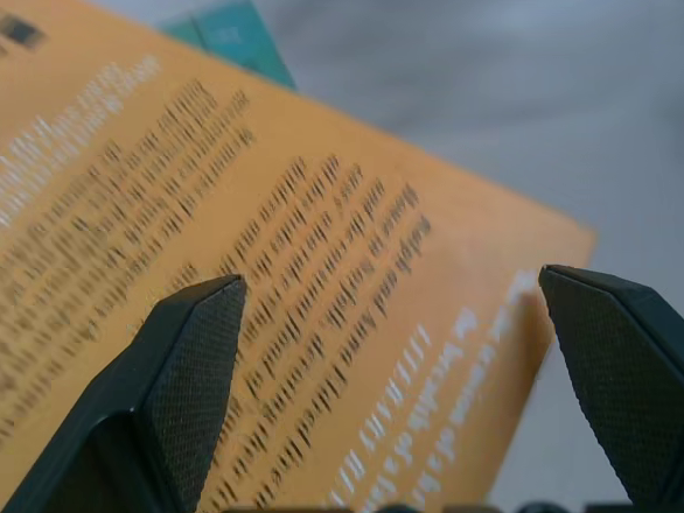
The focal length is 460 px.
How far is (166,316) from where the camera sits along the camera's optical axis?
0.076 meters

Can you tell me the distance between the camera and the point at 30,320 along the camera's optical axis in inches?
4.22

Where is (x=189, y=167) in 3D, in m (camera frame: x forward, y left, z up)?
(0.124, 0.041, 0.024)

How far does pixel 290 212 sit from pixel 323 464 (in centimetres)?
6.0

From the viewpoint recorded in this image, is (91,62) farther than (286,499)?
Yes

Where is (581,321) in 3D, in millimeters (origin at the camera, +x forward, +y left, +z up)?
(86, -45, -12)

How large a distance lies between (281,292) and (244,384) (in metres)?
0.023

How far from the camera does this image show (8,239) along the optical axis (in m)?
0.116

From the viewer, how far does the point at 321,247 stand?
0.115 m

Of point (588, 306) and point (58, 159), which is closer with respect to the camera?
point (588, 306)

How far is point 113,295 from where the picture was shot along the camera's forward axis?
0.110 metres

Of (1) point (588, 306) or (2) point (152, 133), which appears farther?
(2) point (152, 133)

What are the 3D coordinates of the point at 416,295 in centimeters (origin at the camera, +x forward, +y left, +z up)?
(10.9, -1.8, -0.9)

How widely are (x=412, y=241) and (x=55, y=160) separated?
0.325ft

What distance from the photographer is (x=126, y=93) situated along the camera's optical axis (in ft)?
0.439

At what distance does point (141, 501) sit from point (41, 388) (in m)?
0.054

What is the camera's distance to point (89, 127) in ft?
0.424

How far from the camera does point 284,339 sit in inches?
4.19

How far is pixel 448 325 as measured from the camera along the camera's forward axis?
0.106 metres

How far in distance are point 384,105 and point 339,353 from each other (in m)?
0.133
